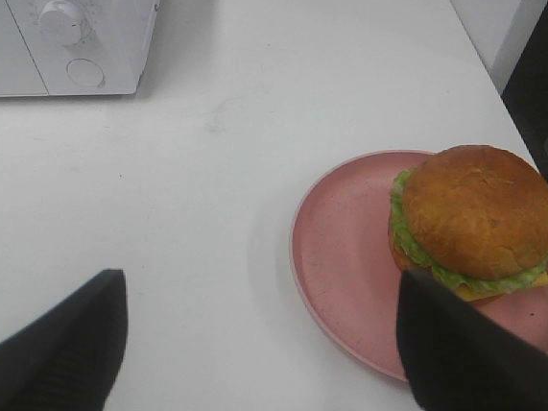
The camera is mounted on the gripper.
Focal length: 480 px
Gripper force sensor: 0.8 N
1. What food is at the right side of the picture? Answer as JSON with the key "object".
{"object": "burger"}
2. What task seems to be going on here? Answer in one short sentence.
The gripper seems to be picking up a burger from a plate or placing it there.
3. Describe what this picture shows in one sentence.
A burger with lettuce sits on a pink plate on a white surface, with two dark gripper fingers at the bottom and part of a pale grey box with a round knob at the top left.
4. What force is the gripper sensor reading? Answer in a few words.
0.8 N
5. how much further back is the point at (62, 33) compared to the burger at (476, 218)
106 mm.
6. Range to the point at (149, 206)?
Maybe 429 mm.
7. The surface at (210, 357) and the pink plate at (342, 243): which one is nearer to the camera?
the surface at (210, 357)
